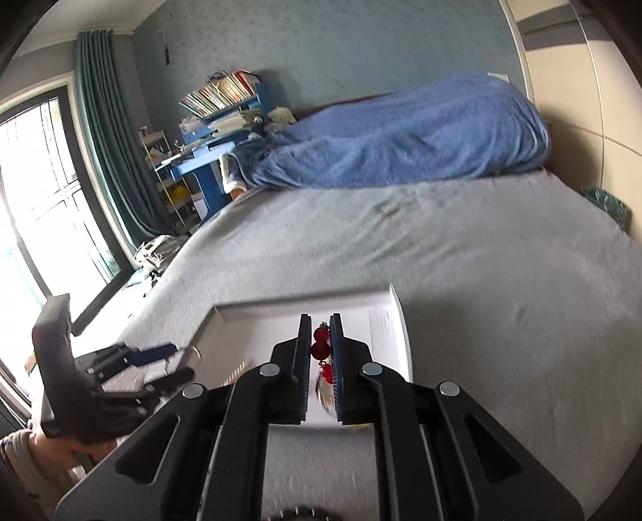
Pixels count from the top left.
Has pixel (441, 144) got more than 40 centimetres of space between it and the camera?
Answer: yes
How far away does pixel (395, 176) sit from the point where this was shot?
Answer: It's 81.1 centimetres away.
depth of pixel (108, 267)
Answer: Estimated at 156.8 centimetres.
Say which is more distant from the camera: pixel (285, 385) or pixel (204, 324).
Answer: Probably pixel (204, 324).
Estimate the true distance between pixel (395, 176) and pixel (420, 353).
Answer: Looks like 70.8 centimetres.
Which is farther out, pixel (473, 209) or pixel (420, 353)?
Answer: It's pixel (473, 209).
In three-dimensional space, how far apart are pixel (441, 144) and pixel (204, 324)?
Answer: I'd say 89.0 centimetres.
